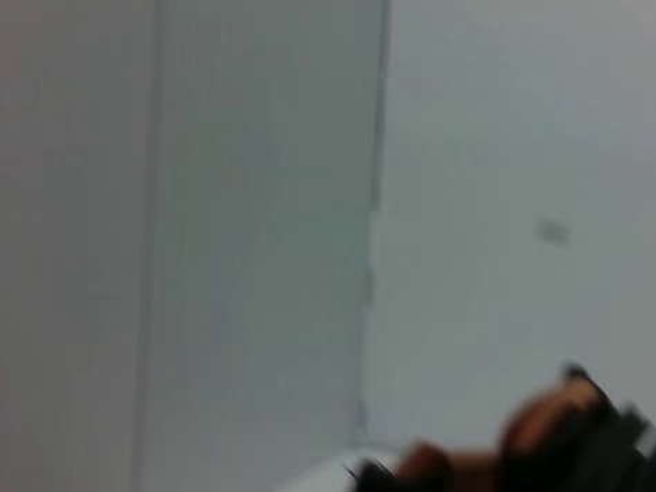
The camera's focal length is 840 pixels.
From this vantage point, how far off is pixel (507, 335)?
Around 0.924 meters
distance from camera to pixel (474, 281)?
Around 0.943 meters
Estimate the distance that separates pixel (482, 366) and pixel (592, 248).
Around 0.172 meters
